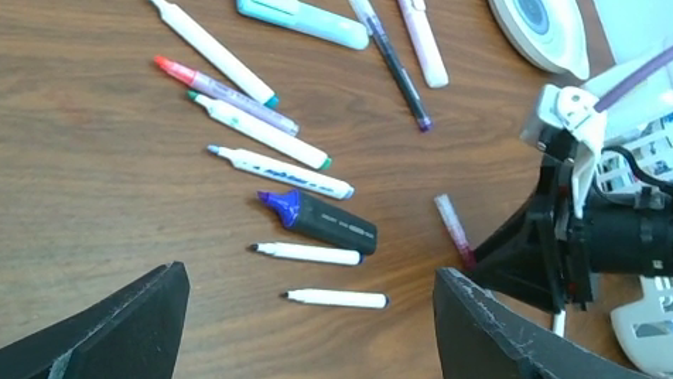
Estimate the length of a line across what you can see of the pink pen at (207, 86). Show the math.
Actual size ≈ 10.5 cm
Endpoints: (154, 59), (297, 131)
Size in the image = sqrt((297 - 154)^2 + (131 - 59)^2) = 160 px
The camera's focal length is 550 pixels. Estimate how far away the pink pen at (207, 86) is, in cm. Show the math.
Distance = focal length * actual size / size in the image = 550 * 10.5 / 160 = 36.1 cm
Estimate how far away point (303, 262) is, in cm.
36.8
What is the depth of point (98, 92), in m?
0.32
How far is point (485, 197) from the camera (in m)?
0.52
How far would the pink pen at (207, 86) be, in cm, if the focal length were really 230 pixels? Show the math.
Distance = focal length * actual size / size in the image = 230 * 10.5 / 160 = 15.1 cm
